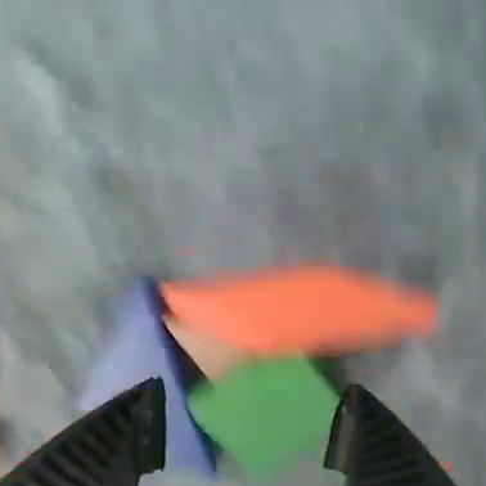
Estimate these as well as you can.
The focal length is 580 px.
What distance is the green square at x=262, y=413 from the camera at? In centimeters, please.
The green square at x=262, y=413 sits about 16.6 cm away.
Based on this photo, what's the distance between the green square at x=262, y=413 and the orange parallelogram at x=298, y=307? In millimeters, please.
About 32 mm apart.
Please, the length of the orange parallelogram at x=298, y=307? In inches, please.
2.8 in end to end.
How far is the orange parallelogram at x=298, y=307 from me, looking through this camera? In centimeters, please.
About 15.9 cm.
